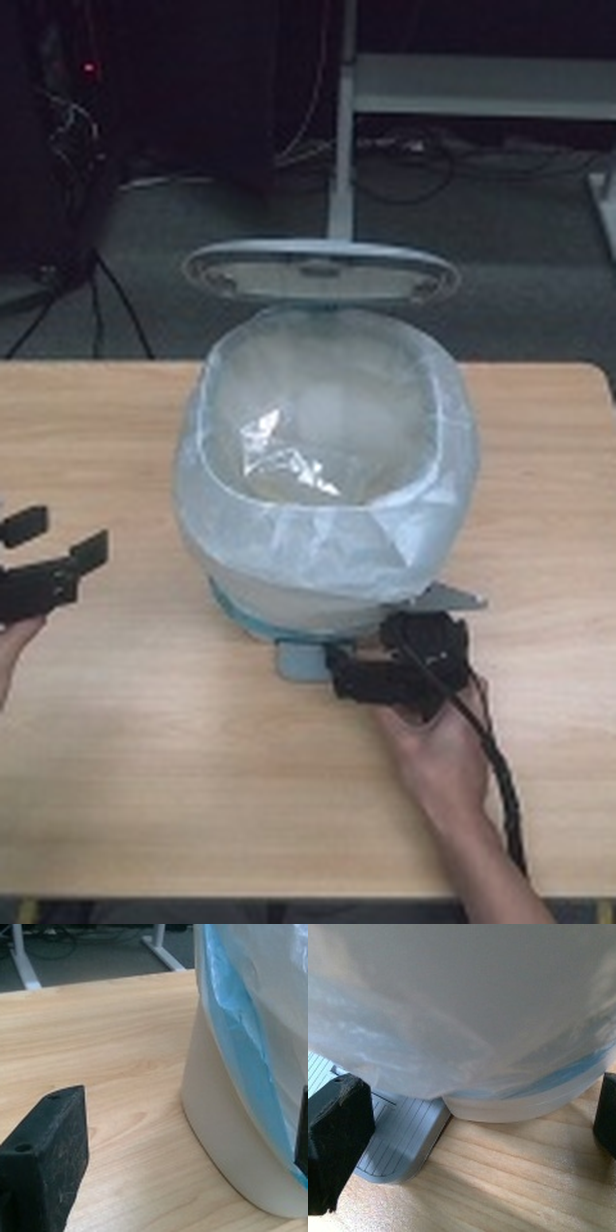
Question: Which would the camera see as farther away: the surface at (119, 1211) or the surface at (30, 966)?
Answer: The surface at (30, 966)

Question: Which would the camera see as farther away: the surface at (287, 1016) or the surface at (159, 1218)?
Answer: The surface at (159, 1218)

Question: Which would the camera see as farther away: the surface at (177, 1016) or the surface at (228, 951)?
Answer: The surface at (177, 1016)

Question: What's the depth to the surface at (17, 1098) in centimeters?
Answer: 33.2 centimeters

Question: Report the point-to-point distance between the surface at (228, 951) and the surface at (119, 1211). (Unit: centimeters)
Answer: 19.4 centimeters

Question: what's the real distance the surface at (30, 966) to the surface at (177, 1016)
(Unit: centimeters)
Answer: 140.5 centimeters

